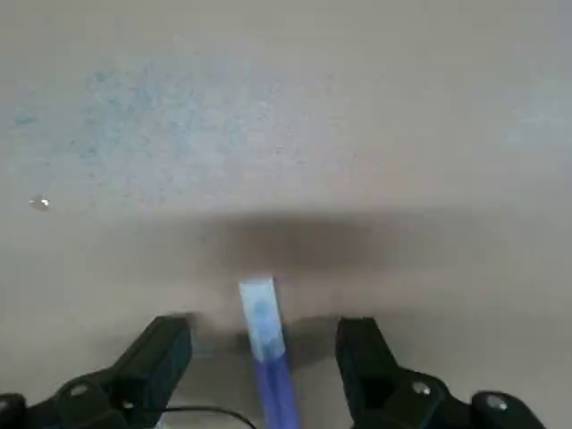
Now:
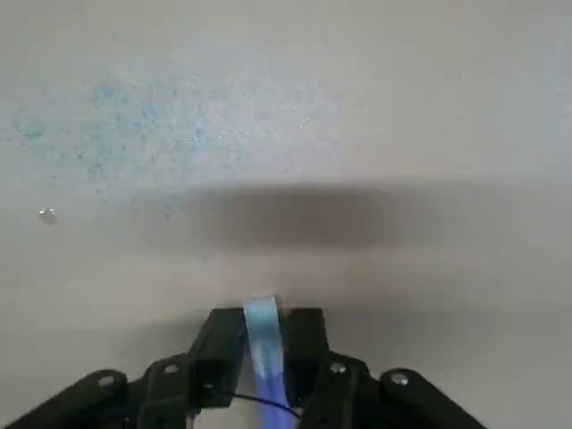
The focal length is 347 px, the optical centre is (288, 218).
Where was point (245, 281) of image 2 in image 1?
[243, 263]
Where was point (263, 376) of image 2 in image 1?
[261, 360]
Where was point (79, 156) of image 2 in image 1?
[74, 143]
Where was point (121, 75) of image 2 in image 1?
[117, 62]
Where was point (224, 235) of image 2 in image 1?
[221, 217]
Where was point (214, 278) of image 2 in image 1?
[212, 261]
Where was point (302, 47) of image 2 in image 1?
[292, 32]
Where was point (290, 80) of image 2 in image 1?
[282, 63]
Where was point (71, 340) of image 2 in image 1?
[64, 334]
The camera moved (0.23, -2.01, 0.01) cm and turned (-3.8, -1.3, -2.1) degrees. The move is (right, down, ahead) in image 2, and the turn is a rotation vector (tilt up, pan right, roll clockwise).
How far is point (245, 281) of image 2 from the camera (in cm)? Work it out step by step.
In image 1: (243, 263)
Lens distortion: small
Corrected for the turn = (243, 263) rotated by (3.8, 1.3, 2.1) degrees = (250, 238)
Disparity in y = 238 - 281 = -43 px
Pixels from centre = 238 - 218 = 20 px
Depth = (focal length * move down - pixels from centre * move ahead) / disparity = (347 * (-2.01) - 20 * 0.01) / (-43) = (-697.47 - 0.2) / (-43) = -697.67 / (-43) = 16.2 cm
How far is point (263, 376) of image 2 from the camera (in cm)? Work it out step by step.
In image 1: (261, 360)
Lens distortion: small
Corrected for the turn = (261, 360) rotated by (3.8, 1.3, 2.1) degrees = (265, 333)
Disparity in y = 333 - 376 = -43 px
Pixels from centre = 333 - 218 = 115 px
Depth = (focal length * move down - pixels from centre * move ahead) / disparity = (347 * (-2.01) - 115 * 0.01) / (-43) = (-697.47 - 1.15) / (-43) = -698.62 / (-43) = 16.2 cm
